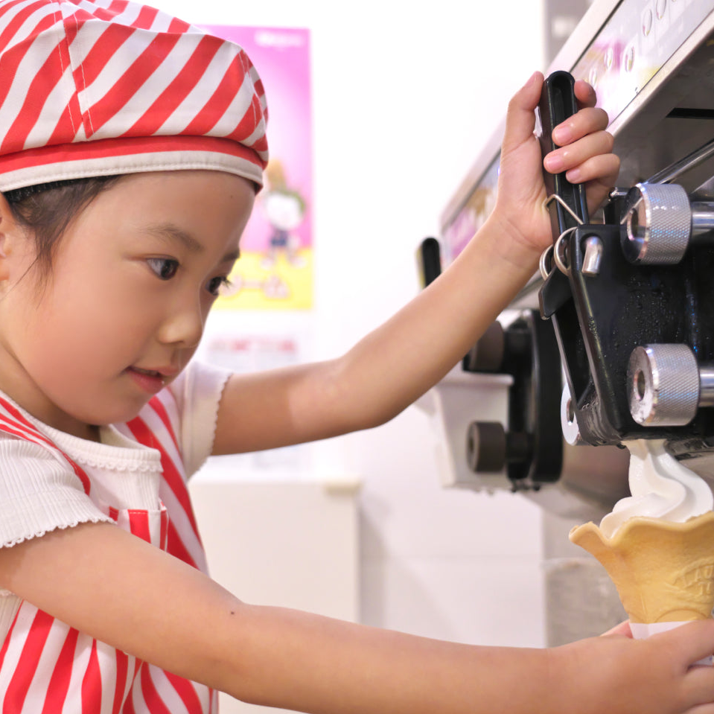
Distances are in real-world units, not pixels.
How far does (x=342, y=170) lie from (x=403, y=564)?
0.96 m

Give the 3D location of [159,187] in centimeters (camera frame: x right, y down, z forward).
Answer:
(-14, -12, 54)

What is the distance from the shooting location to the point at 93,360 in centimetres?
56

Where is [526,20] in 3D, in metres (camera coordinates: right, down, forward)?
(0.42, -0.84, 1.90)

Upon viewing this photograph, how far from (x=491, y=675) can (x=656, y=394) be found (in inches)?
7.0

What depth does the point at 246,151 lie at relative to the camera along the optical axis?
1.95 feet

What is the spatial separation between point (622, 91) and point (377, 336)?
32cm

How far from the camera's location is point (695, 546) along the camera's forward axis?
0.39m

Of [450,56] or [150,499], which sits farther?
[450,56]

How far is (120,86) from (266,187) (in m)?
1.39

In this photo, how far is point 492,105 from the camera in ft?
6.21

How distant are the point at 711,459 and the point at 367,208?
154 centimetres

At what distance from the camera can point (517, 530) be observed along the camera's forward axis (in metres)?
1.80

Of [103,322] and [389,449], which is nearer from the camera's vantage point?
[103,322]

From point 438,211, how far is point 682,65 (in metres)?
1.53

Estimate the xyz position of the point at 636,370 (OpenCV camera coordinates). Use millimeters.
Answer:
(127, 6, 347)

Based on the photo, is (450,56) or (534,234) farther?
(450,56)

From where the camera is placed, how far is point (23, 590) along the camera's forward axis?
479 mm

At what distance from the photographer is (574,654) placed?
40 centimetres

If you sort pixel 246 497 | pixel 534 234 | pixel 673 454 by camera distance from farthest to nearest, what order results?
pixel 246 497 > pixel 534 234 > pixel 673 454

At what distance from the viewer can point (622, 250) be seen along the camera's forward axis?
14.4 inches

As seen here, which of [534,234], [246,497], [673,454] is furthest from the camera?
[246,497]

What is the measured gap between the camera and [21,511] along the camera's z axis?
0.47 metres
